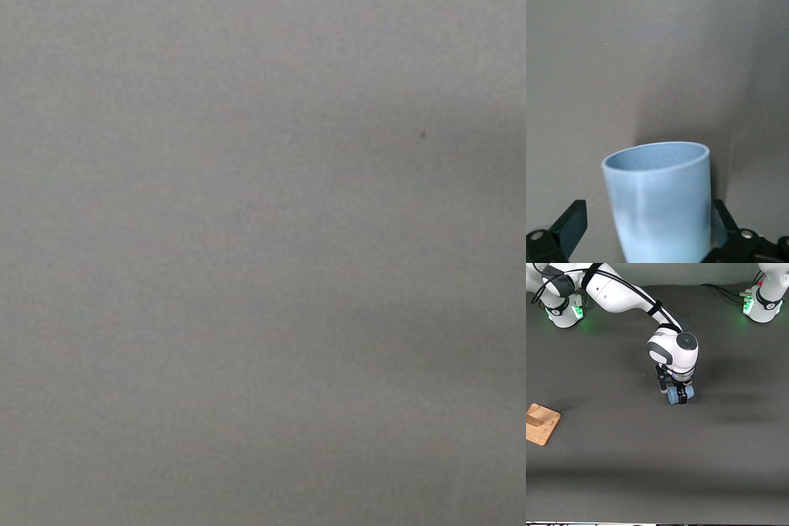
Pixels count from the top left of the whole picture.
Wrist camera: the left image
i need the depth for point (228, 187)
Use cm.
Roughly 45.2 centimeters
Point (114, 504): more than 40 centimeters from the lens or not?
Yep
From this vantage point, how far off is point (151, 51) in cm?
Roughly 43.4 centimeters
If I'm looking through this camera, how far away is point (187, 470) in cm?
Roughly 50.9 centimeters
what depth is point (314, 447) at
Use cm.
Roughly 49.5 centimeters
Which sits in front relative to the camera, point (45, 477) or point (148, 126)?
Point (148, 126)
